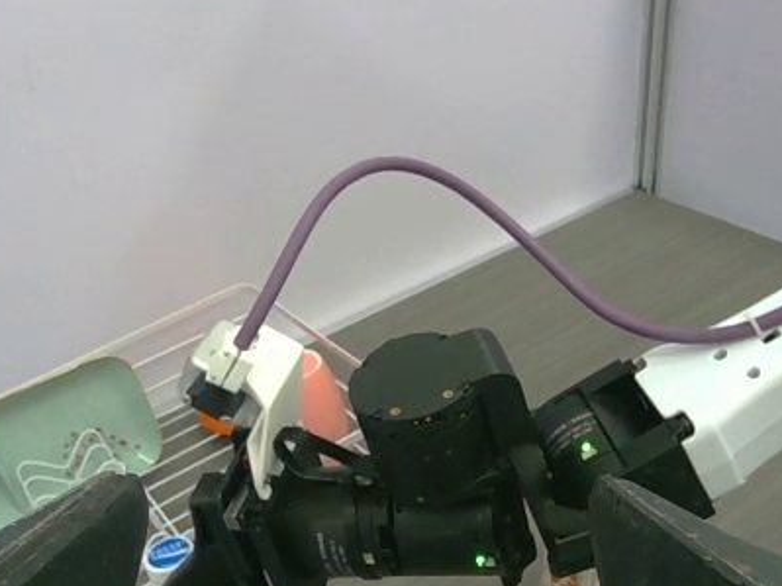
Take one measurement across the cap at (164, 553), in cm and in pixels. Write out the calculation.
Actual span ≈ 2.8 cm
Opposite edges: (147, 573), (182, 535)
Span in pixels = √((182 − 147)² + (573 − 535)²) = 52 px
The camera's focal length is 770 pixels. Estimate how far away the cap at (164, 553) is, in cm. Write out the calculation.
Distance from the camera = focal length × actual span / span in pixels = 770 × 2.8 / 52 = 41.5 cm
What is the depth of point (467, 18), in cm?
91.2
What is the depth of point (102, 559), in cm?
12.5
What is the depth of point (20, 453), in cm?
72.0
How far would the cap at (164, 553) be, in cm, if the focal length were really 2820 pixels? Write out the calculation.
Distance from the camera = focal length × actual span / span in pixels = 2820 × 2.8 / 52 = 151.8 cm
